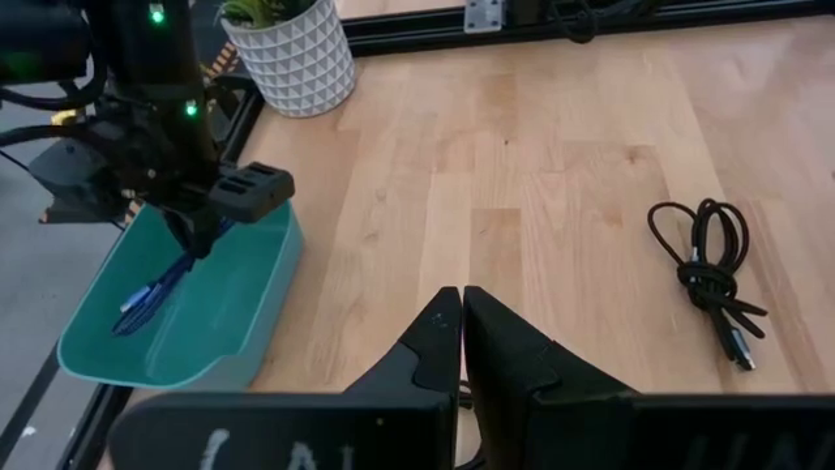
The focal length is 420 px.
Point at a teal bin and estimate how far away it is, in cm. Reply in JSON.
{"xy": [198, 347], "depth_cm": 38.6}
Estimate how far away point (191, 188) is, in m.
0.296
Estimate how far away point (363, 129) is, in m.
0.523
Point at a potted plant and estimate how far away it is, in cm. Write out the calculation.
Pixel: (285, 33)
Endpoints: (246, 66), (343, 31)
Size in pixels = √((343 - 246)² + (66 - 31)²) = 103 px
Real size ≈ 12.4 cm
Depth = focal length · real size / size in pixels = 420 · 12.4 / 103 = 50.6 cm
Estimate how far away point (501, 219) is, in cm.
41.5
